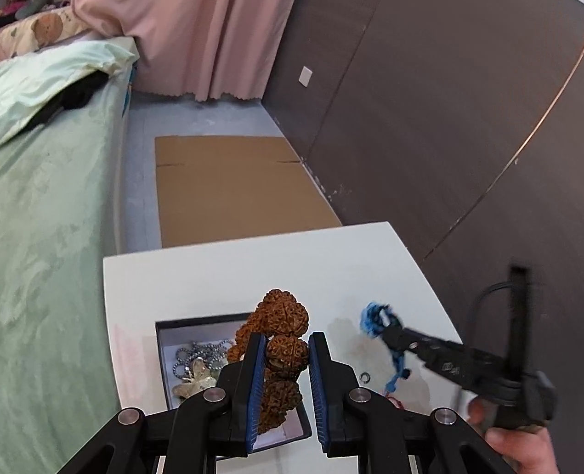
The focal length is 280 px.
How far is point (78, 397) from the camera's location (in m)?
0.176

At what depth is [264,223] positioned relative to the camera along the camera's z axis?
1.041 m

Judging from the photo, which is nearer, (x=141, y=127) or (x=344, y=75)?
(x=344, y=75)

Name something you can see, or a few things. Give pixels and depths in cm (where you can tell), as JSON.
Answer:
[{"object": "small ring", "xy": [364, 377]}, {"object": "dark wall", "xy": [466, 131], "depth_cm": 63.8}, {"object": "open black jewelry box", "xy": [172, 339], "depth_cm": 23.0}, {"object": "brown knobbly bead bracelet", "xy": [280, 320]}, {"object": "green bed", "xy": [7, 247]}]

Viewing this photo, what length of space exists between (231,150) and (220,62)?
583mm

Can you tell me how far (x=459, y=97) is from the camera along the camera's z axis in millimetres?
633

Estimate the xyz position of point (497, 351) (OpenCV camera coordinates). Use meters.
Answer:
(0.573, 0.295, 0.579)

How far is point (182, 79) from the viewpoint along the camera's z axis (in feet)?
4.416

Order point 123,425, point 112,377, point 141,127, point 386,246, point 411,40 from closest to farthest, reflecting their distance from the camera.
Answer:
point 123,425
point 112,377
point 386,246
point 411,40
point 141,127

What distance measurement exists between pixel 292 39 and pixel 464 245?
4.511ft

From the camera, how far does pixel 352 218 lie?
1.112 metres

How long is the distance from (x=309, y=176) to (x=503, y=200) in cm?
90.1

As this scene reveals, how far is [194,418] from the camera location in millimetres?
61

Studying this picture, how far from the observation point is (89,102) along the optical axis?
19.60 inches

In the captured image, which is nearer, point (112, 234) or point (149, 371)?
point (149, 371)

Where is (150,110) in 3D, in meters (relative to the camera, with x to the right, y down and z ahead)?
(-0.789, -0.744, 1.357)

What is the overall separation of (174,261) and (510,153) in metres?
0.760

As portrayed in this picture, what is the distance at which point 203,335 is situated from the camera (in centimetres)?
24.2
